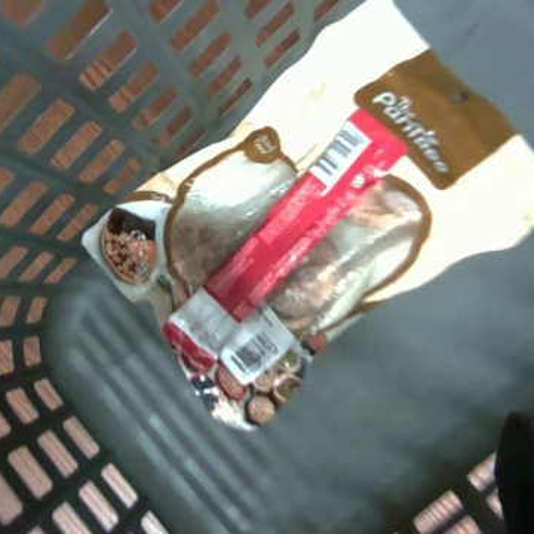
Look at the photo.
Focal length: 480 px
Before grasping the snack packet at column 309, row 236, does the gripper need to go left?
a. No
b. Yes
a
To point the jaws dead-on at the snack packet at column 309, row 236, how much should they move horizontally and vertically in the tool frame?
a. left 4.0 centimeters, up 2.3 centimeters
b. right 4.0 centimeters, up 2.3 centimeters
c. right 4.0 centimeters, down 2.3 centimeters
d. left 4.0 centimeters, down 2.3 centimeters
c
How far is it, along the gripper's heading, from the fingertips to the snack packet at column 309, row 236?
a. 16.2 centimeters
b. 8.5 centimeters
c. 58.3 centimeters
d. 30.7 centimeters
a
